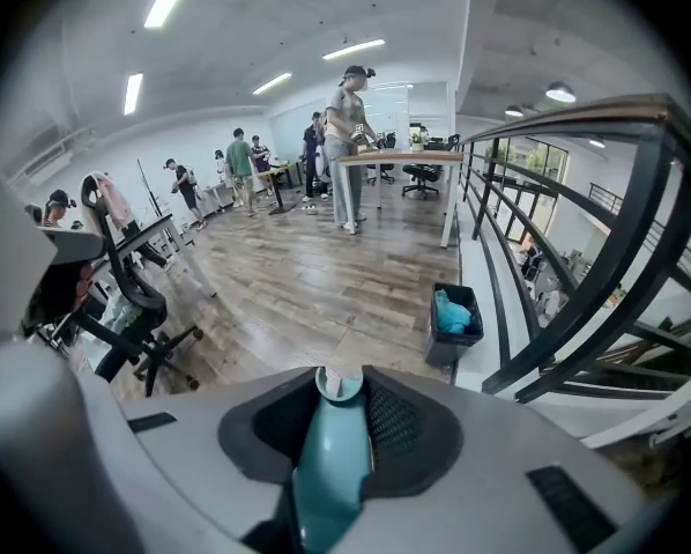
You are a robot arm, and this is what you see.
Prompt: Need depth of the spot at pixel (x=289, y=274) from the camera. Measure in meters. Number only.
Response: 1.43

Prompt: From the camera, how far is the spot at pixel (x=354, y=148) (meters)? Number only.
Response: 1.52

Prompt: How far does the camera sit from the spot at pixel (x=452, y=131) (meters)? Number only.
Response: 2.91

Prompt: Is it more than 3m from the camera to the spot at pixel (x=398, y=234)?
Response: no

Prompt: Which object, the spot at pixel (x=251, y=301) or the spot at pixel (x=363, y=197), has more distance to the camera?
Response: spot at pixel (x=363, y=197)

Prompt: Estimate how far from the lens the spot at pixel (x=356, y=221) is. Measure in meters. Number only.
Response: 2.12

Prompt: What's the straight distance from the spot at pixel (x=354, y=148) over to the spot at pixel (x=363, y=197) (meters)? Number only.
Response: 1.48

